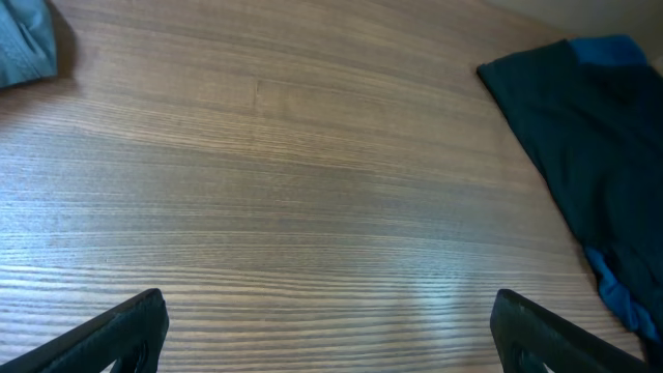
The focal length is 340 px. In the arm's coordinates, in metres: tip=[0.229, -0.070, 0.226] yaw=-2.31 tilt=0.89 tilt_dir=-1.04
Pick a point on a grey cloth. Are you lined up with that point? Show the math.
Grey cloth: at (28, 61)
Going straight down, the gripper lands at: (238, 313)
Offset right in the picture ≈ -0.200 m
Offset up in the picture ≈ 0.195 m
Picture right, in the arm's axes = (cos(yaw), sin(yaw)) = (cos(-2.31), sin(-2.31)) = (-0.674, -0.739)
Picture up, in the arm's axes = (-sin(yaw), cos(yaw)) = (0.739, -0.674)
Move = offset right × picture right + offset up × picture up = -0.200 × (-0.674, -0.739) + 0.195 × (0.739, -0.674) = (0.279, 0.016) m
New position = tip + move = (0.229, -0.070) + (0.279, 0.016) = (0.508, -0.054) m
Length of the move = √(0.279² + 0.016²) = 0.279 m
Lined up (within 0.02 m)? 0.279 ≥ 0.02, so no
